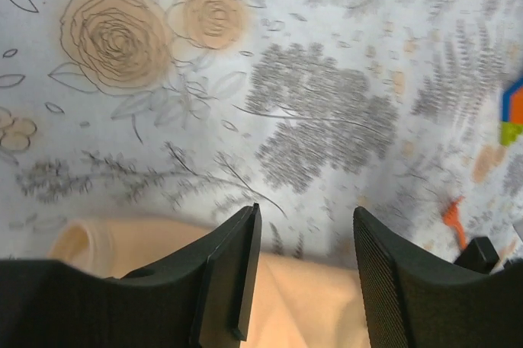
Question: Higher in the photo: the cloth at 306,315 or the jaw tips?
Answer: The jaw tips.

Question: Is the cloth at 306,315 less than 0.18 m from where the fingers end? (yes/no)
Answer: Yes.

